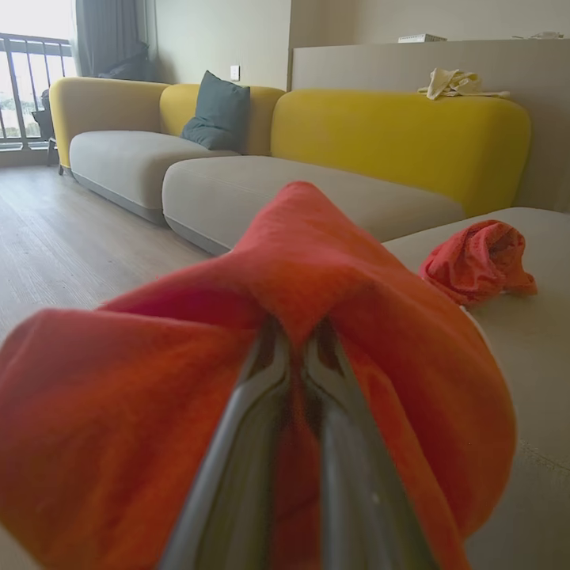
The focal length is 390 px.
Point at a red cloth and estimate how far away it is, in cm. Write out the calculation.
Pixel: (473, 270)
Endpoints: (468, 227), (481, 301)
Span in the image = sqrt((481 - 468)^2 + (301 - 227)^2) = 75 px
Physical span: about 10.0 cm
Depth = focal length * physical span / span in the image = 390 * 10.0 / 75 = 52.0 cm
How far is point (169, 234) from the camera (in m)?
1.705
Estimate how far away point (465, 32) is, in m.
1.638
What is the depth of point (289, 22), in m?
1.980
